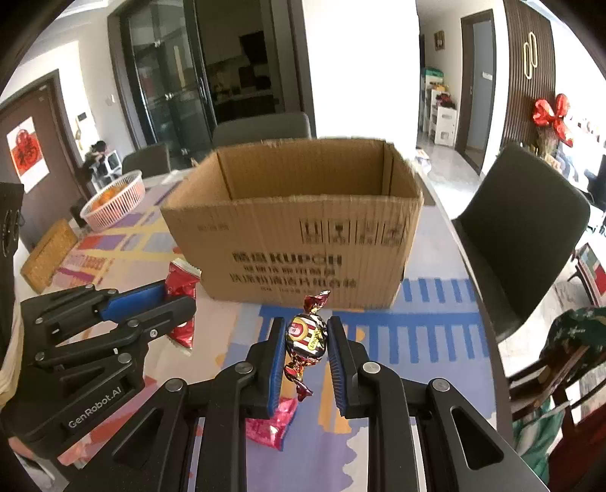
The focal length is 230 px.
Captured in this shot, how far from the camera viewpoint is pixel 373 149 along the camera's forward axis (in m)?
0.257

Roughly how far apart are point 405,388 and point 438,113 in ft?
11.858

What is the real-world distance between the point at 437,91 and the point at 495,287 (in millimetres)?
3467

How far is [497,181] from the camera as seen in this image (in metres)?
0.487

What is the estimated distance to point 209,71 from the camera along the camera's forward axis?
2.565 metres

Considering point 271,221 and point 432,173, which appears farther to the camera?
point 432,173

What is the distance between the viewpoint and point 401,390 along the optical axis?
0.062m

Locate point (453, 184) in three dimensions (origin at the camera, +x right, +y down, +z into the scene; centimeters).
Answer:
(147.3, -76.6, 191.1)

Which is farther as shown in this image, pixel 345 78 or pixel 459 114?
pixel 459 114

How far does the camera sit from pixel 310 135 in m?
0.695

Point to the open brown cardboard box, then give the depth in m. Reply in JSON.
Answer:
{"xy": [295, 242], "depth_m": 0.194}

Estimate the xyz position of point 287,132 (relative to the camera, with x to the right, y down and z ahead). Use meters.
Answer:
(-0.063, -0.422, 0.687)

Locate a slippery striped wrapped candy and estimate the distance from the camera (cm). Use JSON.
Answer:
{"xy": [306, 335], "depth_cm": 10.9}

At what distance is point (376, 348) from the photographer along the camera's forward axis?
22.9 centimetres

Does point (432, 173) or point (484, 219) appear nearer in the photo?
point (484, 219)

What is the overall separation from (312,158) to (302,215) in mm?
143

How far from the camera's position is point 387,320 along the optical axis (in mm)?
251

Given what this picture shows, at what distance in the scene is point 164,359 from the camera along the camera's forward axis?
0.772ft

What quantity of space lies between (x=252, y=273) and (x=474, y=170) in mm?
3056
